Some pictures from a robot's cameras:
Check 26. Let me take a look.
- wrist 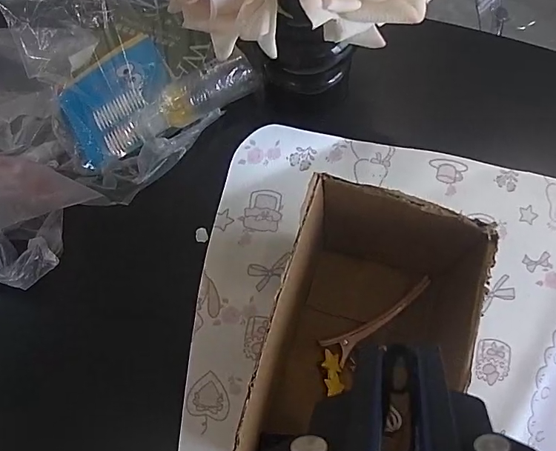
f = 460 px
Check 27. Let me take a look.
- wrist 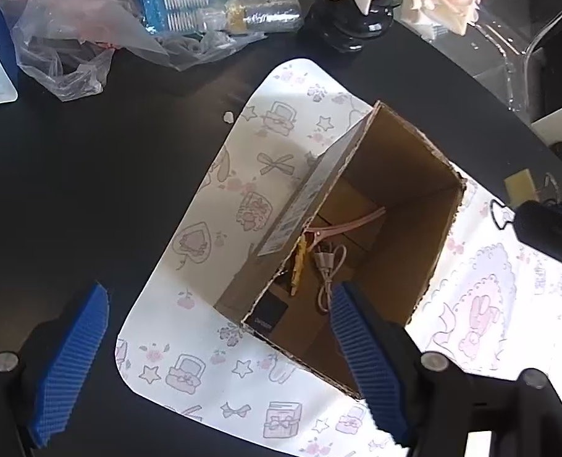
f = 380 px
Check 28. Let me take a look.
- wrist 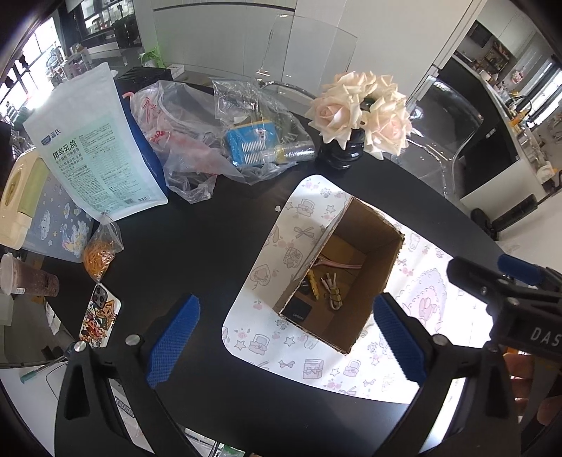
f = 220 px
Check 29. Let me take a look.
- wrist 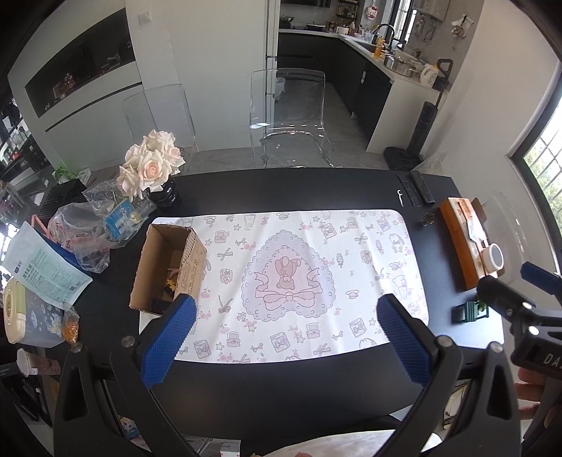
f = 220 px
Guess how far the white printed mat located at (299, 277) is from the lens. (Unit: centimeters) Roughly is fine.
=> 53
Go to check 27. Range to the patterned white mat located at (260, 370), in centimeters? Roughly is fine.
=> 36
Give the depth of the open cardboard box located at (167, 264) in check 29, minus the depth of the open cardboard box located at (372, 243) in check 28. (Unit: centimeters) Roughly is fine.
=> 13
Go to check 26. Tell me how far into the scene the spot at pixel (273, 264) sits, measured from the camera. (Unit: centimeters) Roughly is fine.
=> 37
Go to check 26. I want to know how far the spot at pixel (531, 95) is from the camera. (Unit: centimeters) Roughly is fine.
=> 41
